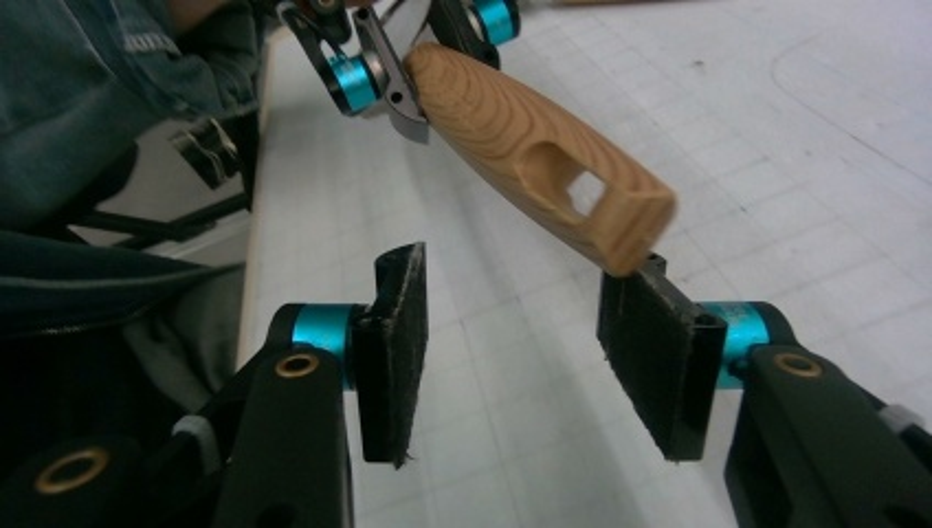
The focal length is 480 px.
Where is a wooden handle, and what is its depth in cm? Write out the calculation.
Position in the image: (526, 144)
Opposite edges: (500, 192), (561, 109)
Apparent size = sqrt((561 - 500)**2 + (192 - 109)**2) = 103 px
Actual size ~ 2.1 cm
Distance = focal length * actual size / apparent size = 480 * 2.1 / 103 = 9.8 cm
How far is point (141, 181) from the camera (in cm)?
167.3
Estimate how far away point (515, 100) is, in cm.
10.6
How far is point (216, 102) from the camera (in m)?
0.302
